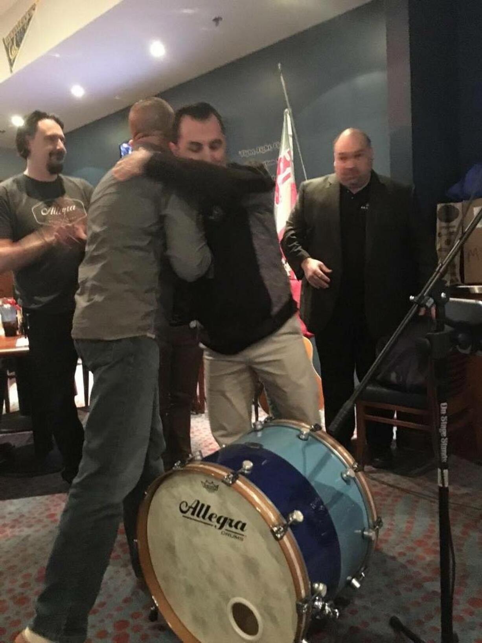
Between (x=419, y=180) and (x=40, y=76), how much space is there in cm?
307

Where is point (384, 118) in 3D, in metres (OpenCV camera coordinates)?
(0.83, -1.18, 3.22)

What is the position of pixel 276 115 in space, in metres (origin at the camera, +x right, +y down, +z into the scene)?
(0.25, -1.43, 3.86)

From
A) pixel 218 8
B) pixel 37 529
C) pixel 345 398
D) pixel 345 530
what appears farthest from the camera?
pixel 218 8

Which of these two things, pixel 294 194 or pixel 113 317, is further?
pixel 294 194

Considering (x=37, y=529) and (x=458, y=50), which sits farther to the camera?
(x=458, y=50)

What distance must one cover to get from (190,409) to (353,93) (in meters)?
2.17

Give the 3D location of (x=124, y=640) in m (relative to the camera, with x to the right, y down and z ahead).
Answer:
(-0.31, 0.86, 1.48)

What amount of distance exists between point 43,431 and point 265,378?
5.60 feet

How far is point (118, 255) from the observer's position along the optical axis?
131 centimetres

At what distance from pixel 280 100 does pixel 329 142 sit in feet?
1.69

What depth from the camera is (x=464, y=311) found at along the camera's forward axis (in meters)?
1.16

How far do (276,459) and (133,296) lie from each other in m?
0.51

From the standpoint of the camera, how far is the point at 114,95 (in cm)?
480

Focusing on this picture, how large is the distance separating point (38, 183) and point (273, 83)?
2115 mm

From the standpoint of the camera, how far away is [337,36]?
3377mm

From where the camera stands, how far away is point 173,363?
2.39 meters

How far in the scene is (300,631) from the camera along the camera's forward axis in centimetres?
117

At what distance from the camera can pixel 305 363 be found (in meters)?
1.62

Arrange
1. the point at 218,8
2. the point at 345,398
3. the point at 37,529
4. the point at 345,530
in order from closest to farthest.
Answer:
1. the point at 345,530
2. the point at 37,529
3. the point at 345,398
4. the point at 218,8

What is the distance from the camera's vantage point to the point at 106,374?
1317mm

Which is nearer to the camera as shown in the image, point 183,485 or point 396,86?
point 183,485

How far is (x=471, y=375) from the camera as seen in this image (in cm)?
272
